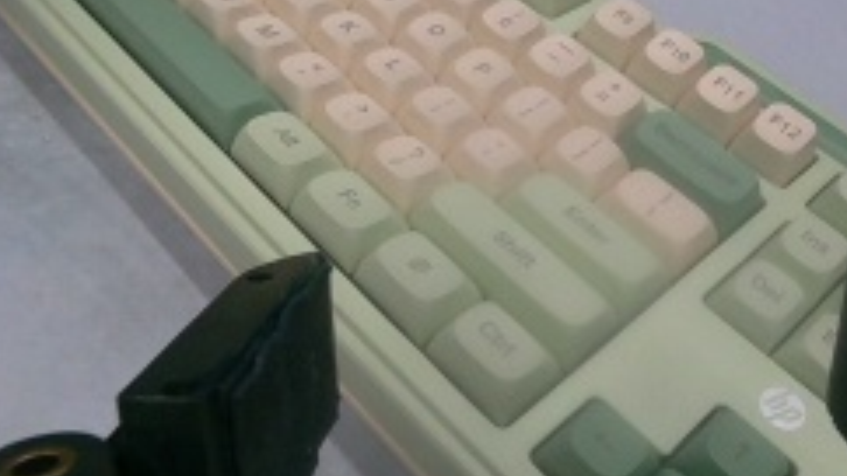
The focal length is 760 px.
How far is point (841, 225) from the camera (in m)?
0.19
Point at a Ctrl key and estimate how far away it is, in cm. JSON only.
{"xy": [484, 351], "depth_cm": 15.0}
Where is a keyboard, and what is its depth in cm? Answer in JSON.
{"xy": [362, 68], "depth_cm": 19.6}
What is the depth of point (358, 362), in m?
0.15
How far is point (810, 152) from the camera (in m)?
0.20
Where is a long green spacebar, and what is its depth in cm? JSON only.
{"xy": [197, 71], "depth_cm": 18.5}
